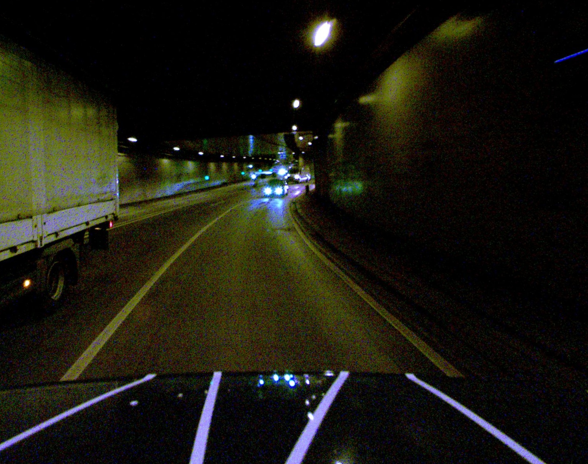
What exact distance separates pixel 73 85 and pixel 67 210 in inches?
61.8

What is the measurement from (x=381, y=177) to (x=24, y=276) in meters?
8.62

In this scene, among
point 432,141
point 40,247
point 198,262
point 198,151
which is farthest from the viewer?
point 198,151

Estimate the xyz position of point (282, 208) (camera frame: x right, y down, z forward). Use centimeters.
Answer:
(-74, -132, 2121)

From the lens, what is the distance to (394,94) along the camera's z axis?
8.79 meters

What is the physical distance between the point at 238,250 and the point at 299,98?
10.2 m

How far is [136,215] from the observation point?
57.5 ft

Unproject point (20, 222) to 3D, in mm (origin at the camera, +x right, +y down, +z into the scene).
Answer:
(-2588, -65, 3156)

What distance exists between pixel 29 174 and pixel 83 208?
1.39 metres

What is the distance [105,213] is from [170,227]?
8009 millimetres

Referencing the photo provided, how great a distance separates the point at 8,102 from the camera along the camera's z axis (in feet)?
9.45

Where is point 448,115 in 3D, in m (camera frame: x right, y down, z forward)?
(2.49, -1.95, 6.64)

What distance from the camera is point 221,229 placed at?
13.0 metres

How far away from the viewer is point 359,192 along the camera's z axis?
13023mm

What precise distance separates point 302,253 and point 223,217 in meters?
8.83

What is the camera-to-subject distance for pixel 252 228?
13.3 metres

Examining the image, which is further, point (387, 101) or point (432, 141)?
point (387, 101)

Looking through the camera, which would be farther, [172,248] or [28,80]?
[172,248]

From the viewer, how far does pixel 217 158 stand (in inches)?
2188

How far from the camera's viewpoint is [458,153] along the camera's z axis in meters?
6.45

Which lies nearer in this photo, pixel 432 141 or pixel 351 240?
pixel 432 141

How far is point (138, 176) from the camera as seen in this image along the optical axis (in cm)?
2733

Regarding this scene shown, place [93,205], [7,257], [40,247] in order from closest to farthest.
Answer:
[7,257] → [40,247] → [93,205]
